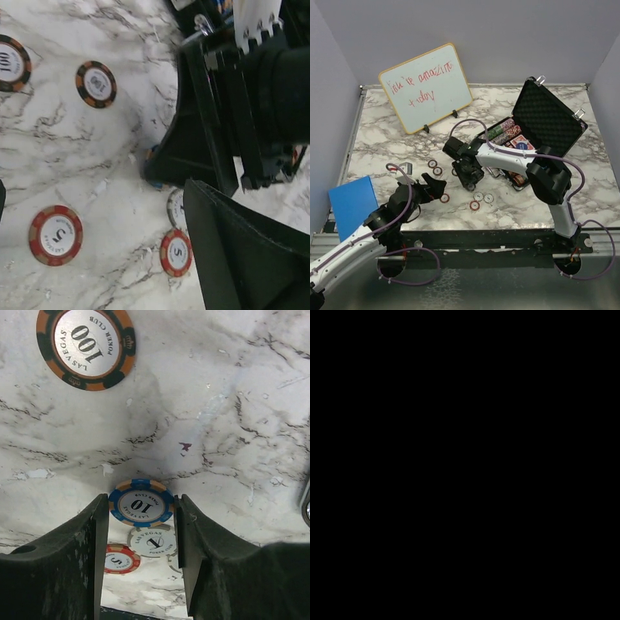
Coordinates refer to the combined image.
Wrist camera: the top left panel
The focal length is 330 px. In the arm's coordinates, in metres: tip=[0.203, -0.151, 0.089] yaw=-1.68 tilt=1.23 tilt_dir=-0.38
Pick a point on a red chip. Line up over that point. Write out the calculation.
Red chip: at (56, 235)
Spot straight below the gripper: (21, 201)
Error right in the picture ≈ 0.027 m
Error up in the picture ≈ -0.022 m
Picture right, in the arm's axes = (cos(yaw), sin(yaw)) = (cos(-1.68), sin(-1.68)) = (-0.109, -0.994)
Picture up, in the arm's axes = (-sin(yaw), cos(yaw)) = (0.994, -0.109)
Move = error right × picture right + error up × picture up = 0.027 × (-0.109, -0.994) + (-0.022) × (0.994, -0.109) = (-0.025, -0.024) m
New position = tip + move = (0.203, -0.151) + (-0.025, -0.024) = (0.178, -0.175) m
Length of the move = √((-0.025)² + (-0.024)²) = 0.035 m
Lined up already (within 0.02 m)? 0.035 ≥ 0.02, so no
